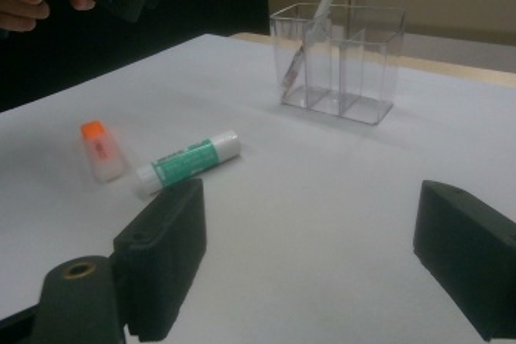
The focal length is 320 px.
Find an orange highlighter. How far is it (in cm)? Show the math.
Pixel: (102, 151)
Edges: (88, 154), (117, 145)
Size in pixels = √((117 − 88)² + (154 − 145)²) = 30 px
Actual size ≈ 3.0 cm
Depth = focal length × actual size ÷ size in pixels = 320 × 3.0 ÷ 30 = 32.0 cm
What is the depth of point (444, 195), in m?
0.087
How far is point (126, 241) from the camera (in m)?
0.066
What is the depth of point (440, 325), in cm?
18.1
